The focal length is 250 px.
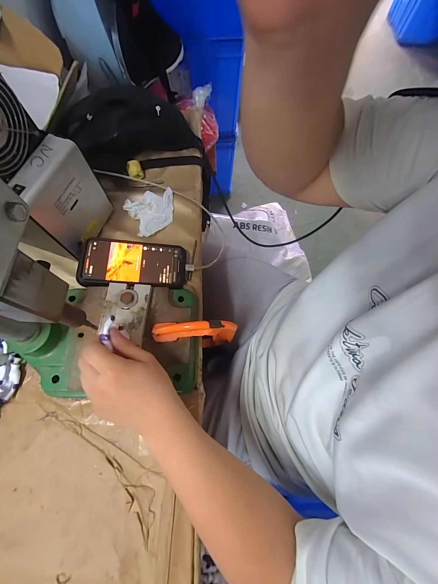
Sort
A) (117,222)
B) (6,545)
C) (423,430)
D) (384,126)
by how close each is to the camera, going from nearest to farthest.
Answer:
1. (423,430)
2. (384,126)
3. (6,545)
4. (117,222)

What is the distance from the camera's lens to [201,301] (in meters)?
0.423

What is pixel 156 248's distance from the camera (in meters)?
0.426

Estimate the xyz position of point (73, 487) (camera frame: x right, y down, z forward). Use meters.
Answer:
(-0.190, 0.255, 0.323)

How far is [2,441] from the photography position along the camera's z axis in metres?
0.343

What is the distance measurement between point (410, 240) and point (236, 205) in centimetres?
133.4

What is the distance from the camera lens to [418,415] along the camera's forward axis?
18.3 centimetres

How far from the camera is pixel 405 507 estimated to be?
0.173m

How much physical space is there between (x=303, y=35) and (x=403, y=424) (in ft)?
0.825

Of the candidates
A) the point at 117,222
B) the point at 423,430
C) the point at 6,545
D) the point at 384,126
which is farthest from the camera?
the point at 117,222

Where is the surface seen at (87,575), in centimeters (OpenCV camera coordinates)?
(-15.5, 33.4, 29.2)

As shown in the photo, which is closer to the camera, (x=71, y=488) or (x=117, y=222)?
(x=71, y=488)

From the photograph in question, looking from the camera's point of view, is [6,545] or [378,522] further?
[6,545]

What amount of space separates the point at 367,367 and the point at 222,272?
368 mm

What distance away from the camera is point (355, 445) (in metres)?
0.225

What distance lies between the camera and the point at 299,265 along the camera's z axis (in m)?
1.202

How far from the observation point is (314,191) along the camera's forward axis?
0.296 meters

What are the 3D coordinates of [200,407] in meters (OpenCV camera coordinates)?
(-0.027, 0.166, 0.355)

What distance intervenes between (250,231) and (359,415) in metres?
0.892

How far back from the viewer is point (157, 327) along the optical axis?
13.72 inches

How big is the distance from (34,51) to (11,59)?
5.6 centimetres

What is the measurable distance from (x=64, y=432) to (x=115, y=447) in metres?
0.074
